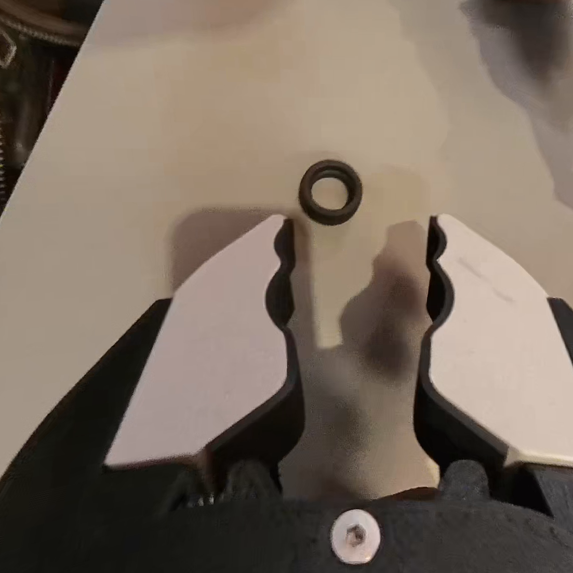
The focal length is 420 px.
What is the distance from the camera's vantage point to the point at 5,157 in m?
0.171

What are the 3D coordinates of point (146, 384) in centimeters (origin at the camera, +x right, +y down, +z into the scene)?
(-2.3, 1.6, 8.1)

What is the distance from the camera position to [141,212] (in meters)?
0.161

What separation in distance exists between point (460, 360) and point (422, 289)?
8.4 centimetres

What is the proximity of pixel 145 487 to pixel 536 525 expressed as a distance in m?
0.052

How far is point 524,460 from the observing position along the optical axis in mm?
59

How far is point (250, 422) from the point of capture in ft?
0.234

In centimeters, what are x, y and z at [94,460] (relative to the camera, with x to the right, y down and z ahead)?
(-2.7, 2.5, 7.1)

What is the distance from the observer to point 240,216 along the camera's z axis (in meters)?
0.161

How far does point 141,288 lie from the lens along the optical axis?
6.17 inches

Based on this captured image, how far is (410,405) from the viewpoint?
0.148m

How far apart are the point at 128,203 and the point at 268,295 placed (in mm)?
89

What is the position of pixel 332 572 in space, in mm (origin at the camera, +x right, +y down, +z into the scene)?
(6, 32, 50)

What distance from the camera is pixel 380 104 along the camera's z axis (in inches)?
6.60

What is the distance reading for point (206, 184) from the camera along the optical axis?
16.3cm
